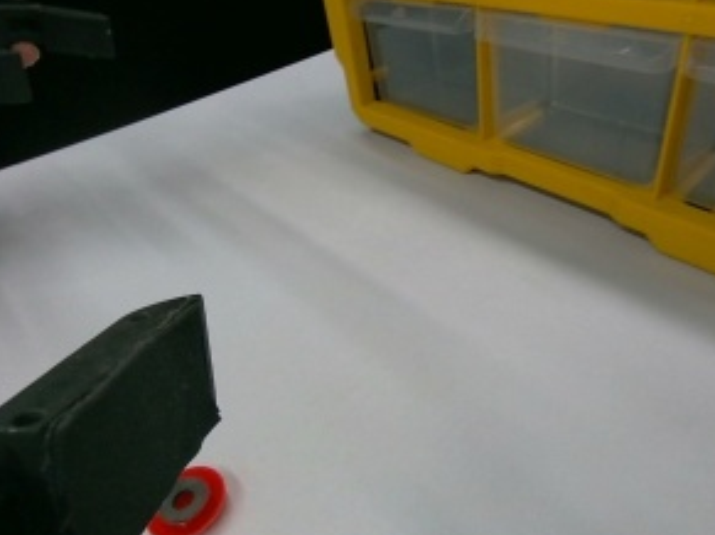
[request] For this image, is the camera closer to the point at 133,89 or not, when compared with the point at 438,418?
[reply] No.
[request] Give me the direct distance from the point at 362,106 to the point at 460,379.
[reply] 268 mm.
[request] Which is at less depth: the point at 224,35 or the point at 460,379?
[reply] The point at 460,379.
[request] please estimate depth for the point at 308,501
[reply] 197 mm.
